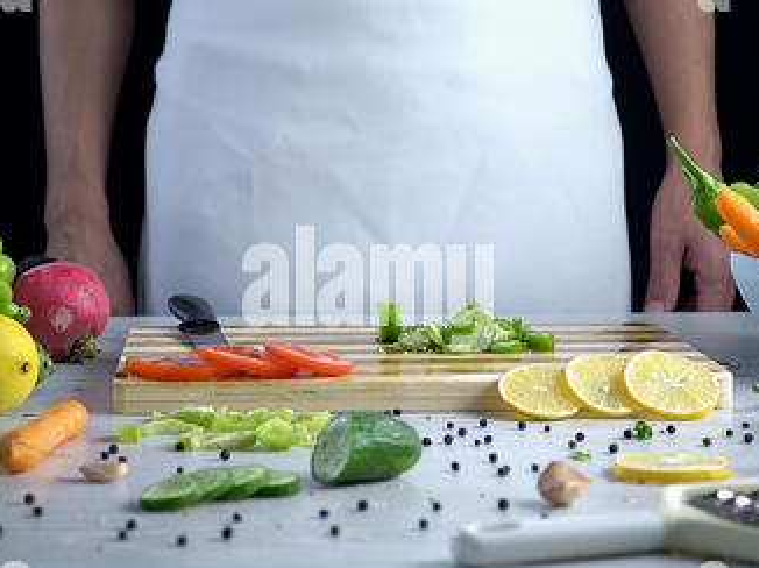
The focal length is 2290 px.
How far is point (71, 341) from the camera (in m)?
1.716
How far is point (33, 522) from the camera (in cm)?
124.3
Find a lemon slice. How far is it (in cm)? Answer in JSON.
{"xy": [669, 466], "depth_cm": 131.5}
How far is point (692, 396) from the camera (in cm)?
150.5
